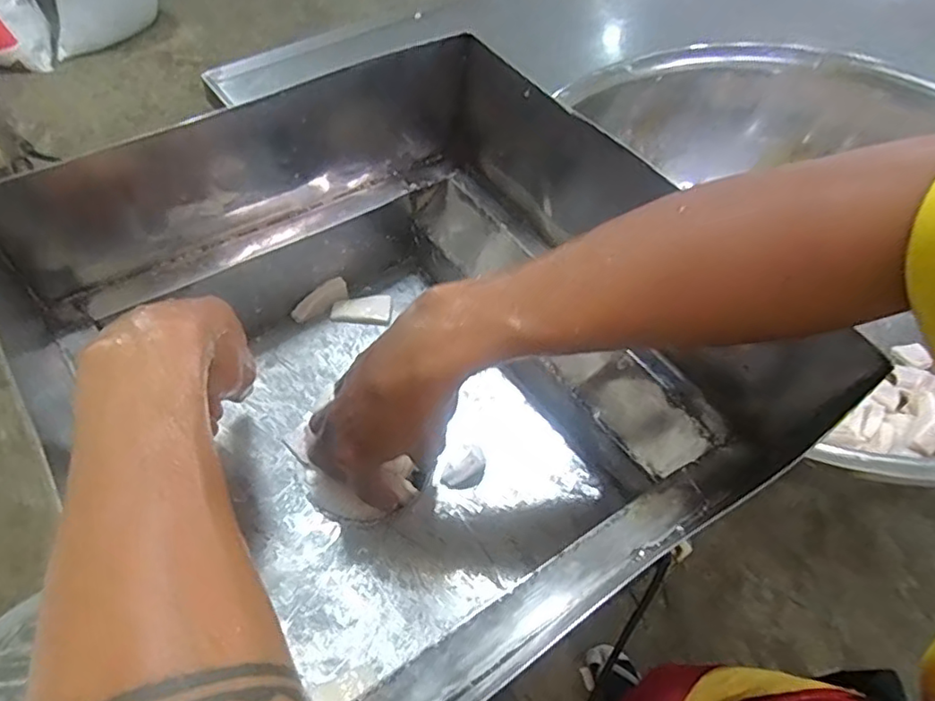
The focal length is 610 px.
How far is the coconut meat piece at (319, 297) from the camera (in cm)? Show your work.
Edges: (294, 321), (346, 282)
Physical size ≈ 5.6 cm
Size in pixels = √((346 - 294)² + (321 - 282)²) = 65 px
Depth = focal length × physical size / size in pixels = 610 × 5.6 / 65 = 52.6 cm
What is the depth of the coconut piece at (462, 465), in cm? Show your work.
Edges: (442, 469), (485, 468)
Physical size ≈ 3.2 cm
Size in pixels = √((485 - 442)² + (469 - 468)²) = 43 px
Depth = focal length × physical size / size in pixels = 610 × 3.2 / 43 = 45.4 cm
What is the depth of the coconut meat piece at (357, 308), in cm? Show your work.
Edges: (332, 307), (392, 313)
Physical size ≈ 5.3 cm
Size in pixels = √((392 - 332)² + (313 - 307)²) = 60 px
Depth = focal length × physical size / size in pixels = 610 × 5.3 / 60 = 53.9 cm
